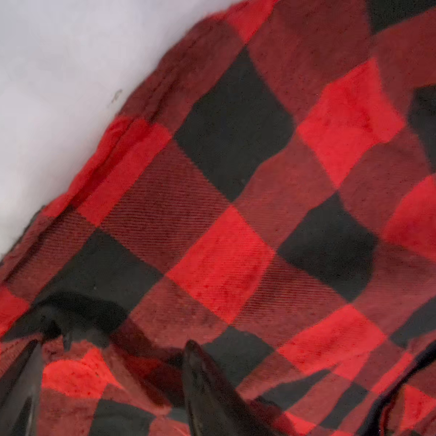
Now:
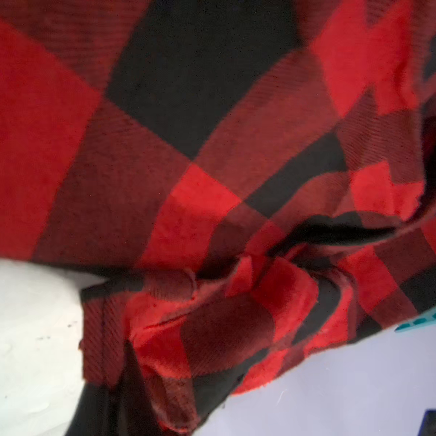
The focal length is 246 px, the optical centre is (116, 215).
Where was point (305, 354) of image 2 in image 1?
out of view
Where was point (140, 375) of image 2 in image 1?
moved
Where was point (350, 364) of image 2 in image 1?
out of view
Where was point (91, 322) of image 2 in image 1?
moved
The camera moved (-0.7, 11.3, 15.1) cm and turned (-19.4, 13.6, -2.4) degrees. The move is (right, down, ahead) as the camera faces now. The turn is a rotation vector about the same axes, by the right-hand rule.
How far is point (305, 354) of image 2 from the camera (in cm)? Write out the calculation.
Same point in image 1: out of view, so can't triangulate
Estimated depth ≈ 18.2 cm
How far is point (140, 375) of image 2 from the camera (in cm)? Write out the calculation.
Same point in image 1: it moved, so can't triangulate
Estimated depth ≈ 7.4 cm
